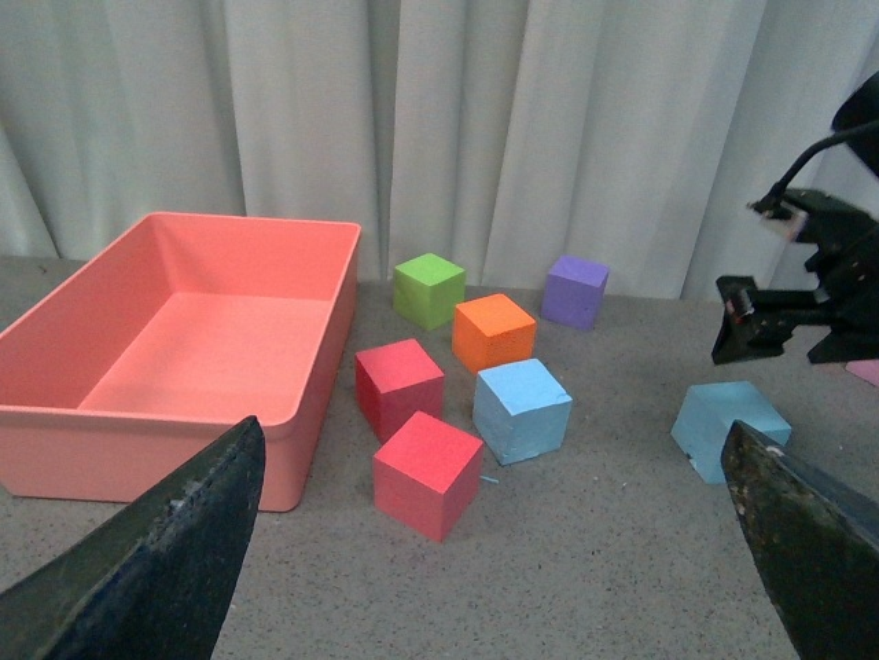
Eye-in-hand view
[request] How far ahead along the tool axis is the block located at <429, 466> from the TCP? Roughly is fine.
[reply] About 8 inches.
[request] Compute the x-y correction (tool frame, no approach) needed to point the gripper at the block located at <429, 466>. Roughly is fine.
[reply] Slide 1 inch to the left and 8 inches down.
